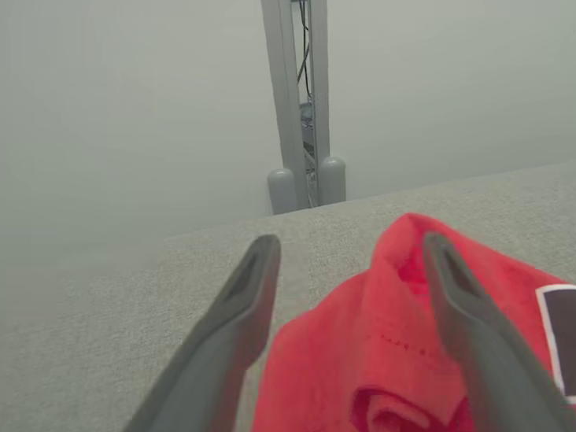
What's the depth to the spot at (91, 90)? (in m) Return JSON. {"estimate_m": 0.453}
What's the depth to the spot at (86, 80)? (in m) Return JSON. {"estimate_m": 0.446}
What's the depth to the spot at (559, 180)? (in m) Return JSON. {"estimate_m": 0.287}
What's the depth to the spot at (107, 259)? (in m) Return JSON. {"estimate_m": 0.270}
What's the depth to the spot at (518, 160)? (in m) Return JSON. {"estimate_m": 0.625}
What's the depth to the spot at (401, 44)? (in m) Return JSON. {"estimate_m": 0.475}
